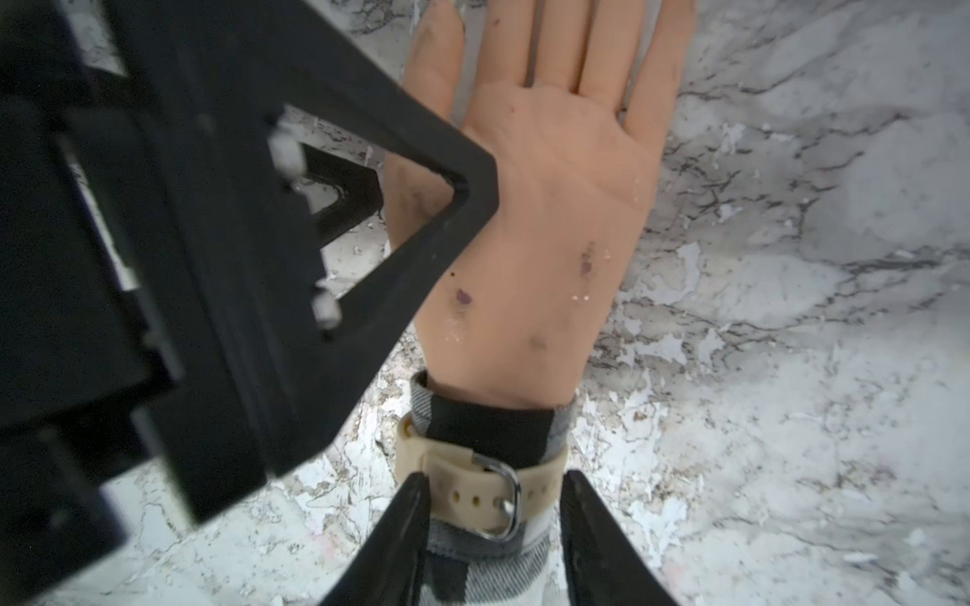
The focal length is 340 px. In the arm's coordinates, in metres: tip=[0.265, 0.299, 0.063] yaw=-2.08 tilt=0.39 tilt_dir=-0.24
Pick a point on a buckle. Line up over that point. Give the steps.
Buckle: at (506, 499)
Spot straight below the gripper: (502, 411)
Gap right in the picture ≈ 0.005 m
Gap up in the picture ≈ -0.002 m
Picture right, in the arm's axes = (cos(yaw), sin(yaw)) = (cos(-2.08), sin(-2.08)) = (-0.487, -0.873)
Picture up, in the arm's axes = (-sin(yaw), cos(yaw)) = (0.873, -0.487)
Move = gap right × picture right + gap up × picture up = 0.005 × (-0.487, -0.873) + (-0.002) × (0.873, -0.487) = (-0.004, -0.003) m
Goal = tip + move = (0.265, 0.299) + (-0.004, -0.003) = (0.261, 0.296) m
Distance to move = √((-0.004)² + (-0.003)²) = 0.005 m
Lined up to begin with (within 0.02 m)? 0.005 < 0.02, so yes
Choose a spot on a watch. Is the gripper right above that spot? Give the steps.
Watch: at (461, 493)
Spot straight below the gripper: (502, 411)
Gap right in the picture ≈ -0.008 m
Gap up in the picture ≈ -0.001 m
Picture right, in the arm's axes = (cos(yaw), sin(yaw)) = (cos(-2.08), sin(-2.08)) = (-0.487, -0.873)
Picture up, in the arm's axes = (-sin(yaw), cos(yaw)) = (0.873, -0.487)
Move = gap right × picture right + gap up × picture up = -0.008 × (-0.487, -0.873) + (-0.001) × (0.873, -0.487) = (0.003, 0.007) m
Goal = tip + move = (0.265, 0.299) + (0.003, 0.007) = (0.268, 0.306) m
Distance to move = √(0.003² + 0.007²) = 0.008 m
Lined up (within 0.02 m)? 0.008 < 0.02, so yes
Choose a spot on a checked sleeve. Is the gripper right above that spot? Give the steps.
Checked sleeve: at (488, 424)
Spot straight below the gripper: (502, 411)
Gap right in the picture ≈ -0.001 m
Gap up in the picture ≈ 0.016 m (measured in the arm's xy plane; from this camera angle, the point appears below the landing spot)
Picture right, in the arm's axes = (cos(yaw), sin(yaw)) = (cos(-2.08), sin(-2.08)) = (-0.487, -0.873)
Picture up, in the arm's axes = (-sin(yaw), cos(yaw)) = (0.873, -0.487)
Move = gap right × picture right + gap up × picture up = -0.001 × (-0.487, -0.873) + 0.016 × (0.873, -0.487) = (0.014, -0.007) m
Goal = tip + move = (0.265, 0.299) + (0.014, -0.007) = (0.279, 0.292) m
Distance to move = √(0.014² + (-0.007)²) = 0.016 m
Lined up (within 0.02 m)? 0.016 < 0.02, so yes
